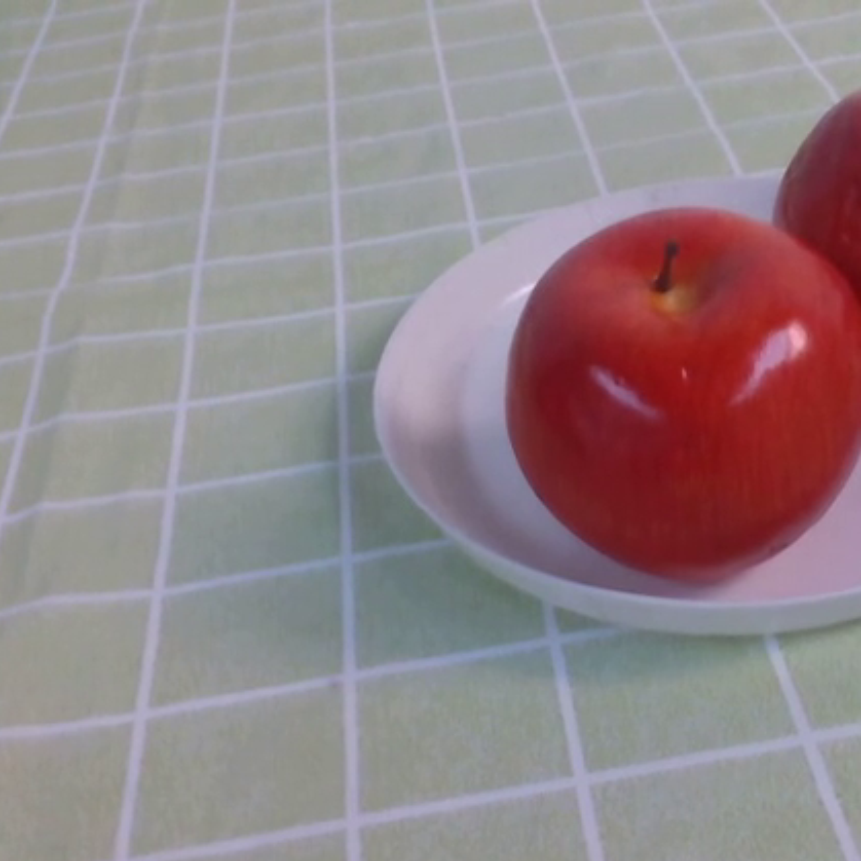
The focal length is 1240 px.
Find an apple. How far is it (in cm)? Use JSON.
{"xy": [687, 409], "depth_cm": 24.3}
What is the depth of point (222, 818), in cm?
26.4
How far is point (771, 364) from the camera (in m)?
0.247
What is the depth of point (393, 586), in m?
0.309
